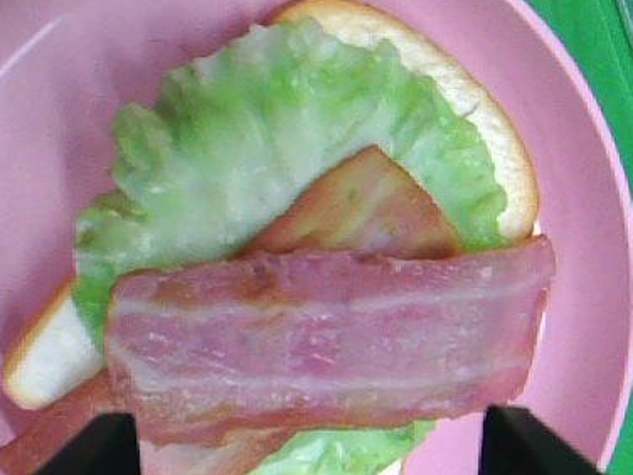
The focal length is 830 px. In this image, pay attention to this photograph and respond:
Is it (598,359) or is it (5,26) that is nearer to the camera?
(5,26)

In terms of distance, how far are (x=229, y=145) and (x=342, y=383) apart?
0.213ft

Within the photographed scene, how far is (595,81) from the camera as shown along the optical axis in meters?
0.268

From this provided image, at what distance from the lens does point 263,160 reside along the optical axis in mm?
203

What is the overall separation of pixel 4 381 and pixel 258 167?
7.8 cm

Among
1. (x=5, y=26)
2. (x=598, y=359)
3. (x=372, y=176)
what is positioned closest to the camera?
(x=5, y=26)

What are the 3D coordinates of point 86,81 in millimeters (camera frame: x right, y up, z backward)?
(-57, 39, -207)

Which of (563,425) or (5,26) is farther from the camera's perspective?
(563,425)

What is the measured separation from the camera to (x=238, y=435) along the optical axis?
0.654ft

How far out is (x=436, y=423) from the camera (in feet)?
0.808

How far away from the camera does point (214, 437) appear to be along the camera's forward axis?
197 millimetres

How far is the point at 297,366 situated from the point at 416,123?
0.227ft

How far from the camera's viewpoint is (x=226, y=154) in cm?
20.0

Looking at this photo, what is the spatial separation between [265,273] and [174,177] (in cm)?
3.2

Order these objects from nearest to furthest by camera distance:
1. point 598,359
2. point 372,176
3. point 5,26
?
point 5,26, point 372,176, point 598,359

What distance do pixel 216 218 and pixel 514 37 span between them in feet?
0.309

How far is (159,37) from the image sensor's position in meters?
0.212

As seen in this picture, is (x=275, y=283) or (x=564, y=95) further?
(x=564, y=95)

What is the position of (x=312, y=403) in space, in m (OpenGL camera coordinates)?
(-0.001, -0.041, -0.204)

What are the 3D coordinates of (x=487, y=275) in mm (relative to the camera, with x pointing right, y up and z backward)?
(45, -10, -219)

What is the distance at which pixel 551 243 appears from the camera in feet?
0.765

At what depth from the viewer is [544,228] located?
0.812 ft

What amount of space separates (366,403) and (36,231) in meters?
0.093
